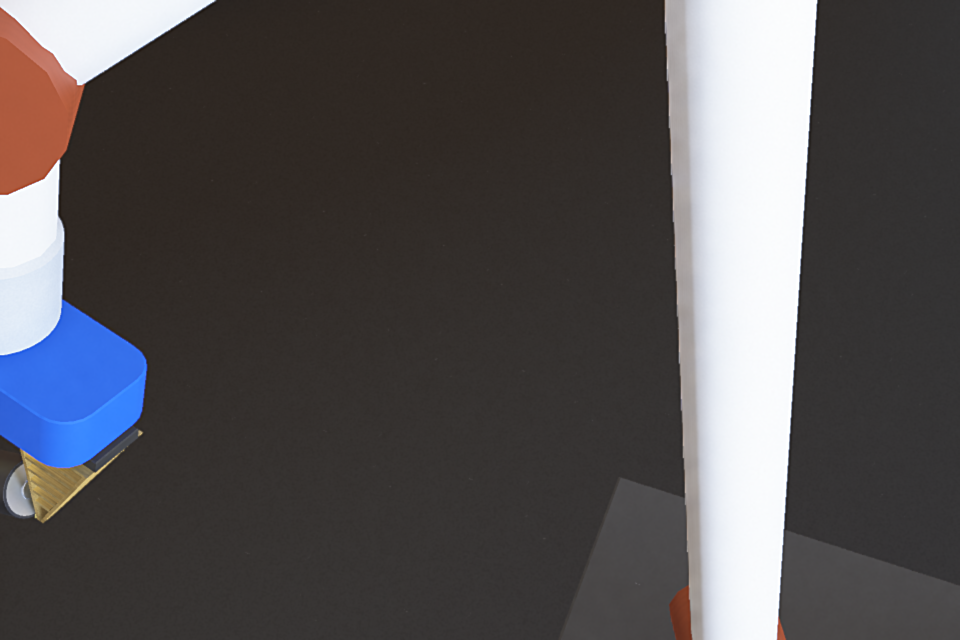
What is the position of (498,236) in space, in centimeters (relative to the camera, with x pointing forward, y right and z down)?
(229.8, 3.7, -16.9)

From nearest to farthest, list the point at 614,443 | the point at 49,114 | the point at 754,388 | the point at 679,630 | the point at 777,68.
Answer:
the point at 49,114 → the point at 777,68 → the point at 754,388 → the point at 679,630 → the point at 614,443

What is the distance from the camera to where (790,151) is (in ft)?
1.264

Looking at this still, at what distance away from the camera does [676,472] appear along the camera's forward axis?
1881 millimetres

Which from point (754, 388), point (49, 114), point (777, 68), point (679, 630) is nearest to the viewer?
point (49, 114)

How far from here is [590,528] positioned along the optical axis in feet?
5.883

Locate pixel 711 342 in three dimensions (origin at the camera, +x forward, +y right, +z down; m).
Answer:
(0.450, 0.092, 0.009)

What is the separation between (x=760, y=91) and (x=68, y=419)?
262mm

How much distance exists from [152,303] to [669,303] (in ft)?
3.200

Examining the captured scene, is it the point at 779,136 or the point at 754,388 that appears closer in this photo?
the point at 779,136

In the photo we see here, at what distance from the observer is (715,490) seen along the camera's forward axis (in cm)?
51.8

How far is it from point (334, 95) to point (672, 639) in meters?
2.040

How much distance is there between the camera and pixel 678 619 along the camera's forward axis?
0.670m

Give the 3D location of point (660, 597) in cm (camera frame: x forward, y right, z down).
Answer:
(82.4, 13.1, 20.1)

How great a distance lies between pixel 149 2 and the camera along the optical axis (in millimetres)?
324

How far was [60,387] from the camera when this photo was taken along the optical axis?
412mm

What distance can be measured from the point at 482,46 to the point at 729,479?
2433 mm

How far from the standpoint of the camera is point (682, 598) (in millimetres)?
671

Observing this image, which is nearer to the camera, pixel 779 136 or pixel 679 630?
pixel 779 136

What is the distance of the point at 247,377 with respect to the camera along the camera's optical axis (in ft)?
6.543

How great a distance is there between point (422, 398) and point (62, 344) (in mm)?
1555

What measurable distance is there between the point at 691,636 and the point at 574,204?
1.782 metres
